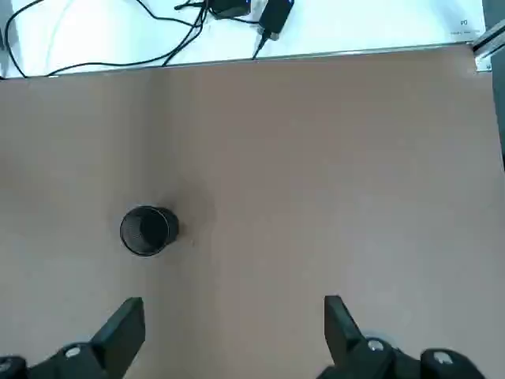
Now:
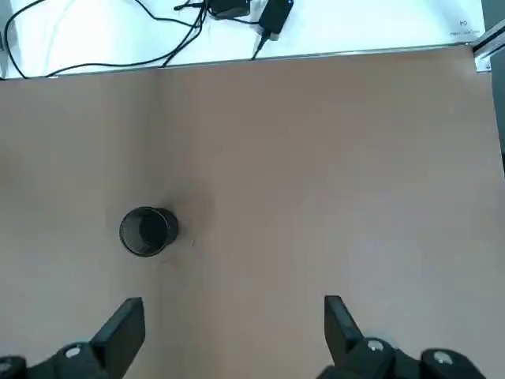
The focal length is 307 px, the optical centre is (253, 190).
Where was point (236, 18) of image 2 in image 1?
[236, 18]
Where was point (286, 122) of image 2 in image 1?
[286, 122]
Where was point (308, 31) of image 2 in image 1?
[308, 30]
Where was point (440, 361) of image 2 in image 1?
on the gripper
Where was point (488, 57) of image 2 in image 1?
[488, 56]
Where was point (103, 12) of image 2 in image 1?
[104, 11]
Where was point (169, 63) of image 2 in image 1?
[169, 63]
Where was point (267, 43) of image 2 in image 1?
[268, 43]
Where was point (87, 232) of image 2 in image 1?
[87, 231]
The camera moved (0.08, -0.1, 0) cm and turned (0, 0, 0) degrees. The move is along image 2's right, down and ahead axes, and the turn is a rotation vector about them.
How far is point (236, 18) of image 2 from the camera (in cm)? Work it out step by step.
In image 1: (236, 18)
Lens distortion: small
Without the rotation = (236, 18) rotated by (0, 0, 0) degrees = (236, 18)
Disparity in x = 236 - 236 = 0 px, too small to triangulate
Estimated depth ≈ 66.9 cm
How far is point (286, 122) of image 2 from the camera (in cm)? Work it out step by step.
In image 1: (286, 122)
Lens distortion: small
Without the rotation = (286, 122) rotated by (0, 0, 0) degrees = (286, 122)
Disparity in x = 286 - 286 = 0 px, too small to triangulate
Estimated depth ≈ 65.2 cm
